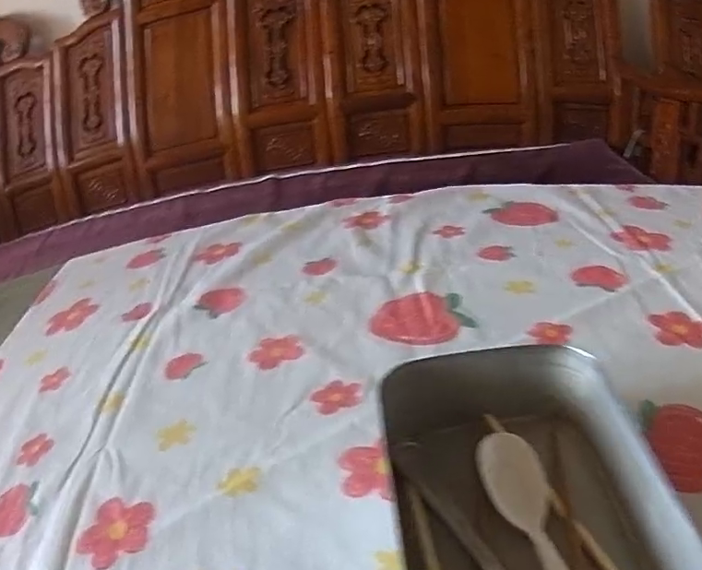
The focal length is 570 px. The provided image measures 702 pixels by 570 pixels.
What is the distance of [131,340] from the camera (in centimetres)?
49.8

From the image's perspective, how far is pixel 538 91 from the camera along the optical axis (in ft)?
4.13

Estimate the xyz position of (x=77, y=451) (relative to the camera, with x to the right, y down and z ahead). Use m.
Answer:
(-0.208, 0.107, 0.373)

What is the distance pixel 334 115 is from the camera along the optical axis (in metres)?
1.29

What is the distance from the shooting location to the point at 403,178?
3.740 feet

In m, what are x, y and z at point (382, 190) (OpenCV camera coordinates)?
(0.055, -0.184, 1.095)

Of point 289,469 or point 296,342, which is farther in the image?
point 296,342

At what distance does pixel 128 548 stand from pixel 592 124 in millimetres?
1333

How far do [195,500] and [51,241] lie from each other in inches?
45.11

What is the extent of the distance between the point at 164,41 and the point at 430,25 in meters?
0.63

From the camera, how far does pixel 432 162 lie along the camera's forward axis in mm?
1210

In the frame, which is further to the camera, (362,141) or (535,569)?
(362,141)

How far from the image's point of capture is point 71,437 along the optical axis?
389 mm

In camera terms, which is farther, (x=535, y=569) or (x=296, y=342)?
(x=296, y=342)

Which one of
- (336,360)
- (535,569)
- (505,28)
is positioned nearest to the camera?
(535,569)

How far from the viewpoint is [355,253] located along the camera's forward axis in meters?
0.58

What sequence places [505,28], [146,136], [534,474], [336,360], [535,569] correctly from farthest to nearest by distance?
1. [146,136]
2. [505,28]
3. [336,360]
4. [534,474]
5. [535,569]

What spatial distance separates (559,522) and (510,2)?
128.4 centimetres

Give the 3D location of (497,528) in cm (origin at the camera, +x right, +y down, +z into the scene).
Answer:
(7.2, 12.3, 26.0)

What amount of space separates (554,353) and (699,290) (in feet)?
0.80

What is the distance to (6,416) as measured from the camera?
43.3 centimetres

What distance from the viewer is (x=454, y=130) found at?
1.30 metres

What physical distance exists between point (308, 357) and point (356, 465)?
12.3cm
